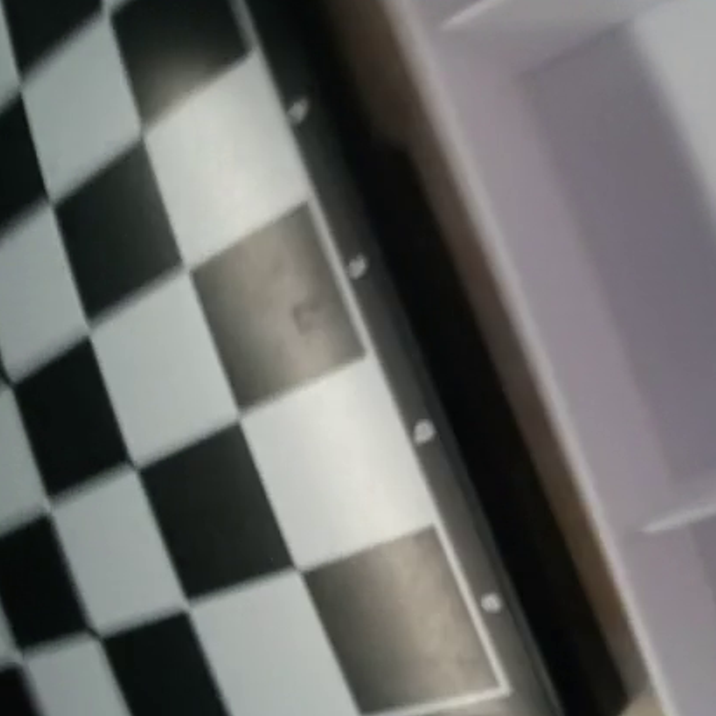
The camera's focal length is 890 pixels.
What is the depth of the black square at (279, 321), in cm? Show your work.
True size: about 2.9 cm
Edges: (246, 239), (303, 381)
Size in the image = sqrt((303 - 246)^2 + (381 - 239)^2) = 153 px
Distance = focal length * true size / size in the image = 890 * 2.9 / 153 = 16.9 cm
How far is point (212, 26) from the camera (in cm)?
16.7
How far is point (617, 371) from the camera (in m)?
0.149
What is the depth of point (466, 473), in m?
0.149
